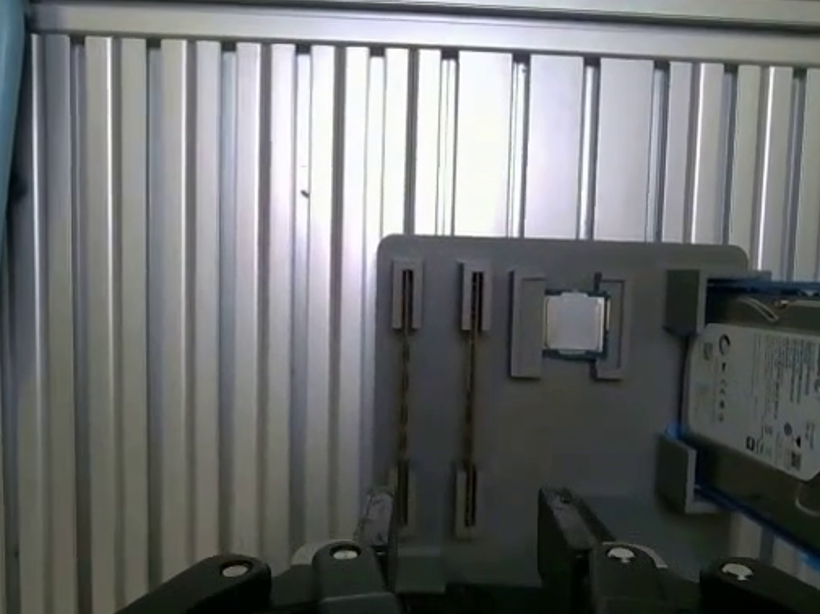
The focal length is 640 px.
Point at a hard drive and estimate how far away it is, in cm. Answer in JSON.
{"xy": [786, 405], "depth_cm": 26.6}
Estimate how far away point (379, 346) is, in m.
0.35
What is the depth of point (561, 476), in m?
0.36
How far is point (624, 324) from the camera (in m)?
0.34
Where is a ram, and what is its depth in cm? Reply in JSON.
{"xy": [405, 405], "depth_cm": 35.1}
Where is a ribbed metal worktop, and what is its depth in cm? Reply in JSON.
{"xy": [194, 340], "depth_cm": 35.5}
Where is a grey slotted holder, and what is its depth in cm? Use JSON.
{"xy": [551, 452], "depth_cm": 35.8}
